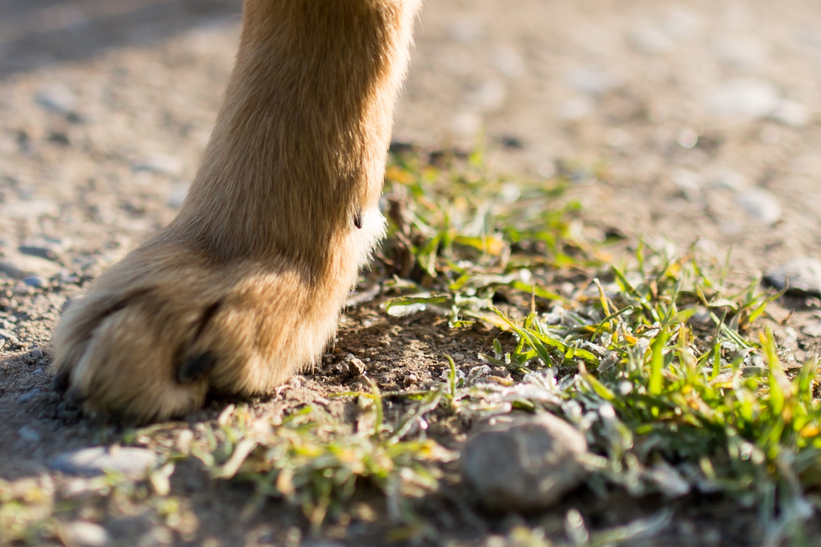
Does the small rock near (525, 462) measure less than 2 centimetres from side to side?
Nope.

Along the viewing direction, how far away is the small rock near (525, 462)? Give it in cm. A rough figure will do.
52 centimetres.

